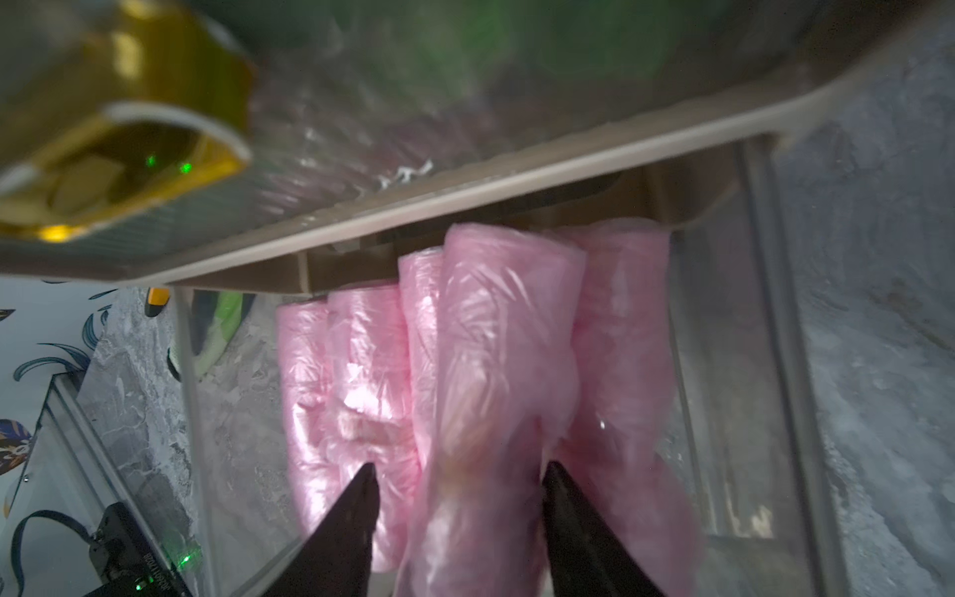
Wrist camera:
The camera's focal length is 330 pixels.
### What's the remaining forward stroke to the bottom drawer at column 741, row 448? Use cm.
6.4 cm

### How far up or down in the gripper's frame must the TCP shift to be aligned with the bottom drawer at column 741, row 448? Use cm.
Down 6.2 cm

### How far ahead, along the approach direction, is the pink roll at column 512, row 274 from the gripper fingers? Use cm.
2.0 cm

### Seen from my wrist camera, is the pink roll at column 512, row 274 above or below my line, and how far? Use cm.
Up 5.2 cm

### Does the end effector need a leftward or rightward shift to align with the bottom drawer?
Right

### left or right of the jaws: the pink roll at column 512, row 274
Right

